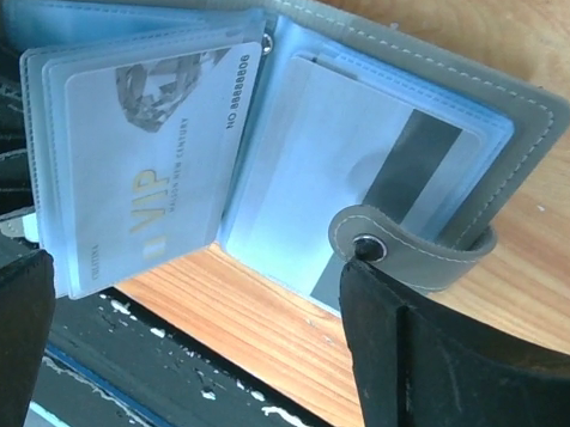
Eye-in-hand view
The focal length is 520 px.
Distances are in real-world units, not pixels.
Straight-line distance, the point at (285,113) to the point at (185,276): 11.3 cm.
Relative to the camera, the point at (395,196) sits at a depth of 14.9 cm.
Of the pair the point at (417,71) and the point at (429,311), the one farther out is the point at (417,71).
For the point at (126,129) versus the point at (185,276), the deeper object is the point at (185,276).
